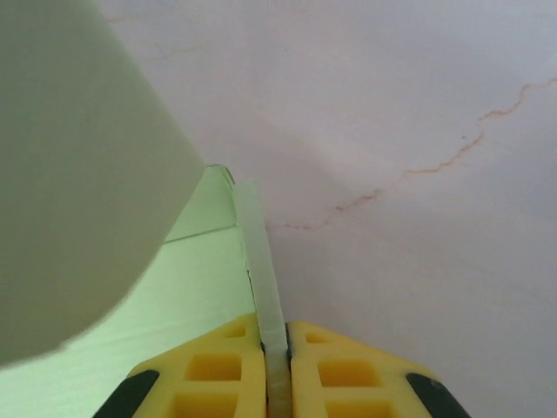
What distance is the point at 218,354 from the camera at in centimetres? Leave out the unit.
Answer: 7.0
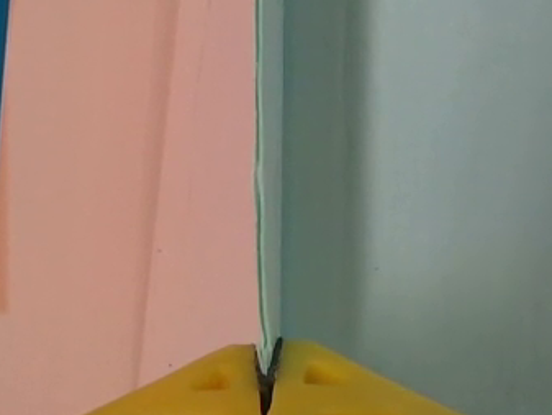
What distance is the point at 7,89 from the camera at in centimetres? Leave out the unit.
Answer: 46.9
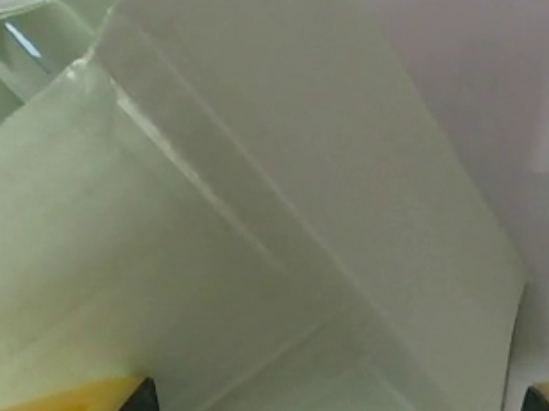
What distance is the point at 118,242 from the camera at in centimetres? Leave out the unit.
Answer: 8.2
